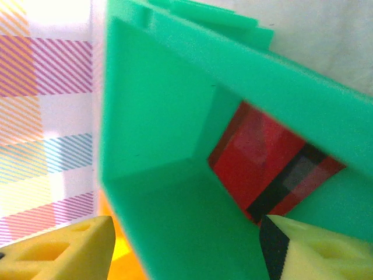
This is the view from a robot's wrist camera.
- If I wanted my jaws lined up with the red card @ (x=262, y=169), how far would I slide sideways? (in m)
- right by 0.044 metres
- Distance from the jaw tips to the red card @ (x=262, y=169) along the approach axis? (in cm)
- ~4.4 centimetres
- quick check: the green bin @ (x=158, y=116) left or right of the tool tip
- left
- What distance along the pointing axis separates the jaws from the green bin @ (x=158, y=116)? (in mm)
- ~63 millimetres
